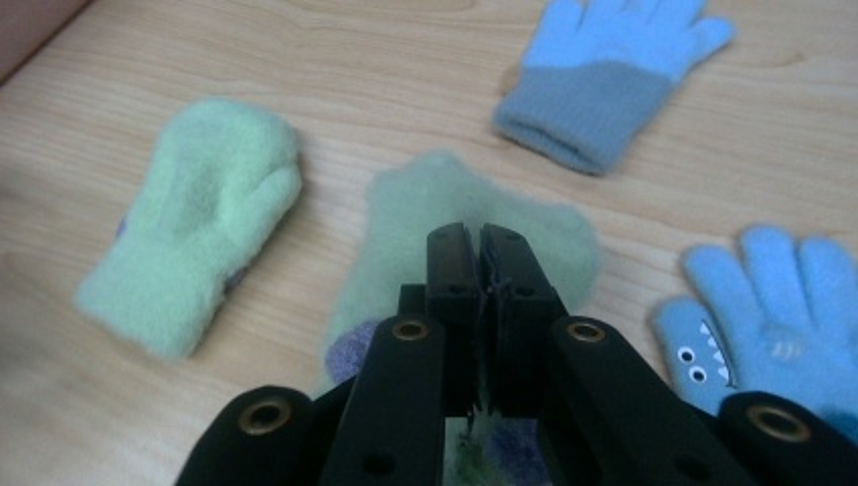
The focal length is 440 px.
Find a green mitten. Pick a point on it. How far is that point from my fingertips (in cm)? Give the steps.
Where the fingertips would meet: at (463, 268), depth ≈ 11.2 cm
Green mitten: at (221, 185), depth ≈ 18.6 cm
Forward = object depth - fingertip depth = 18.6 - 11.2 = 7.4 cm
Right of the fingertips ≈ -9.6 cm
Down from the fingertips ≈ -3.1 cm
Straight-line distance = √(forward² + right² + down²) = √(7.4² + (-9.6)² + (-3.1)²) = 12.5 cm
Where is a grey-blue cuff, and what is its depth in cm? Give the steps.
Position in the image: (573, 112)
Edge pixels: (520, 77), (635, 131)
Apparent size = √((635 - 520)² + (131 - 77)²) = 127 px
Real size ≈ 5.8 cm
Depth = focal length × real size / apparent size = 440 × 5.8 / 127 = 20.1 cm
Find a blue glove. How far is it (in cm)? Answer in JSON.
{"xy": [767, 339], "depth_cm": 14.9}
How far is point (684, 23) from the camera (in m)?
0.21
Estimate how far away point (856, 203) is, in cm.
17.8
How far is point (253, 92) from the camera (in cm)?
23.9
